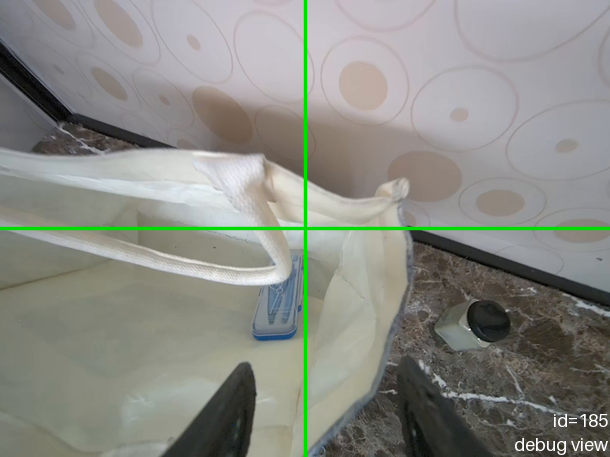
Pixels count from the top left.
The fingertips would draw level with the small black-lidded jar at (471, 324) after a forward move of 0.157 m.
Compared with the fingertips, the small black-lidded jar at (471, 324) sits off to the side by 0.168 m right.
